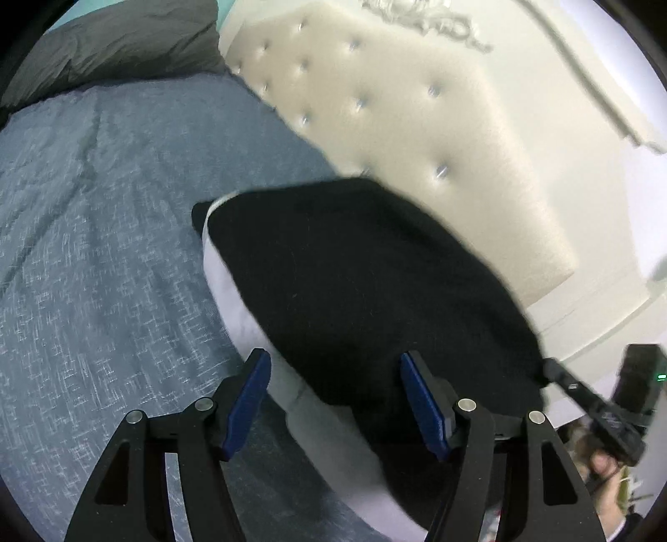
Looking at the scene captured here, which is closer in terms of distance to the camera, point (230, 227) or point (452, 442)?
point (452, 442)

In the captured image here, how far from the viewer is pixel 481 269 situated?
0.192 metres

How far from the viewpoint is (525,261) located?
0.297 m

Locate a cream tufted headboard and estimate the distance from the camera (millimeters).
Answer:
(417,138), 340 millimeters

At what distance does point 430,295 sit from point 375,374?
0.074m

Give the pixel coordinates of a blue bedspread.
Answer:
(104, 250)

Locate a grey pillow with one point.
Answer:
(117, 42)

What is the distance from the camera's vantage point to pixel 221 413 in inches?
2.70

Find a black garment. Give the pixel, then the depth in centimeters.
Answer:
(367, 284), 16.4 centimeters

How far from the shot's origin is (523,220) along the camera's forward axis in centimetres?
28.1

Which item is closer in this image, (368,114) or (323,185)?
(323,185)

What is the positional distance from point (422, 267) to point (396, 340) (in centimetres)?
6.8

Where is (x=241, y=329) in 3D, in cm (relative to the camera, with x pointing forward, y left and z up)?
(16.5, 6.3, -3.0)

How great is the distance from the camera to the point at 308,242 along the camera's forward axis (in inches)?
7.02

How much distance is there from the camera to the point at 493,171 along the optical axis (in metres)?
0.288

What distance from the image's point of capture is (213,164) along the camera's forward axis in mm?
332

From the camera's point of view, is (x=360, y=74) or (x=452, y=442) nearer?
(x=452, y=442)

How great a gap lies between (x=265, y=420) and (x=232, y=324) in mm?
84

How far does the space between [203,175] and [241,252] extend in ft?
0.741

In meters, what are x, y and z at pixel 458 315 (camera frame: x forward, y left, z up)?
(0.165, -0.086, -0.021)

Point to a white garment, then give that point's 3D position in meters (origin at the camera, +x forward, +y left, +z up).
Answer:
(235,314), at (0.169, 0.069, -0.020)

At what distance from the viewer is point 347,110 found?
15.54 inches
